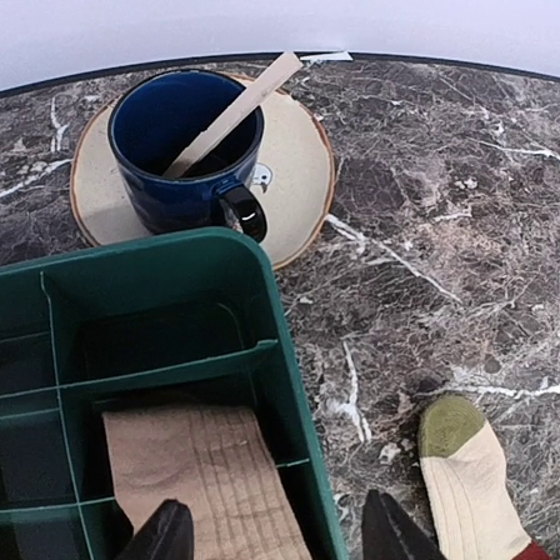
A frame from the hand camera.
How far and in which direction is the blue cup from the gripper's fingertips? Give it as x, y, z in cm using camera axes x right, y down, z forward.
(-7.3, -16.5, 17.0)

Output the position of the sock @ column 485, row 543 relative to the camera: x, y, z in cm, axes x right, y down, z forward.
(15.3, 17.9, 24.0)

